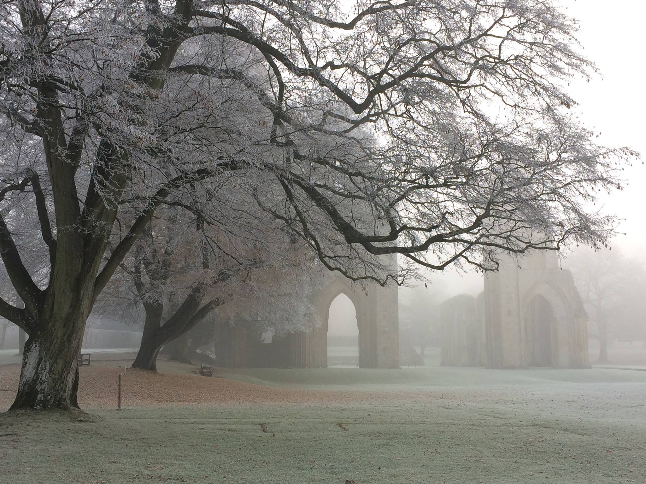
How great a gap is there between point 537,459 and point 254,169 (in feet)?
16.2

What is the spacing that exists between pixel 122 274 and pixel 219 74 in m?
9.62

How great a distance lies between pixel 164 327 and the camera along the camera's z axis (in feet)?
53.0

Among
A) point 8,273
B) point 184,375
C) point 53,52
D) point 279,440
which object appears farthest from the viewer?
point 184,375

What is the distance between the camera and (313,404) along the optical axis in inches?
463

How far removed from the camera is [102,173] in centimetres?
784

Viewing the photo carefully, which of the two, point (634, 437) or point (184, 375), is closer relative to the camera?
point (634, 437)

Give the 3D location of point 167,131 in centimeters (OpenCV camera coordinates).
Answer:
(-190, -135, 656)

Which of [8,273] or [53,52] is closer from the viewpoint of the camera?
[53,52]

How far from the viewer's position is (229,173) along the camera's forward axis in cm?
729

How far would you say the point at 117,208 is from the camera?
775 centimetres

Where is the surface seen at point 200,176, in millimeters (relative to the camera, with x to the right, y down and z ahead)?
(-1621, -868, 7148)

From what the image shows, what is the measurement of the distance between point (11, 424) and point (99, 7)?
501cm

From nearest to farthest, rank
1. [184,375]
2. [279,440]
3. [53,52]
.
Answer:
1. [53,52]
2. [279,440]
3. [184,375]

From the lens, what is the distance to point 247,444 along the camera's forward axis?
657cm

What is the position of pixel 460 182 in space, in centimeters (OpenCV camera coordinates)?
(195, -85, 765)

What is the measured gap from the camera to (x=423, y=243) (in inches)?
324

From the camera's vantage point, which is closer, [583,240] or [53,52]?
[53,52]

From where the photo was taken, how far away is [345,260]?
10750mm

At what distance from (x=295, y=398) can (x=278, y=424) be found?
633 centimetres

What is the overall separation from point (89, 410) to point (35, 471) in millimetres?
4216

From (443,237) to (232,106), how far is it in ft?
11.5

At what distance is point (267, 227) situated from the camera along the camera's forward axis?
1002cm
